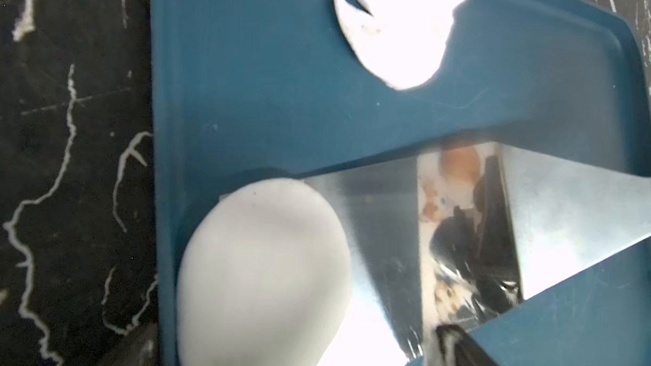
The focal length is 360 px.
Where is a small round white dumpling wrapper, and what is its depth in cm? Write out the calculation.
Position in the image: (263, 288)
Endpoints: (177, 297), (349, 297)
Size in the image = 349 - 177 = 172 px
Actual size ≈ 5.5 cm
Depth = focal length · actual size / size in the image = 360 · 5.5 / 172 = 11.5 cm
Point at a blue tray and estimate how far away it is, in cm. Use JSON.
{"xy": [270, 103], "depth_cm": 12.8}
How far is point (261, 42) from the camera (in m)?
0.129
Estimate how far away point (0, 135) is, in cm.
9.2
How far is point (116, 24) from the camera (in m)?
0.108
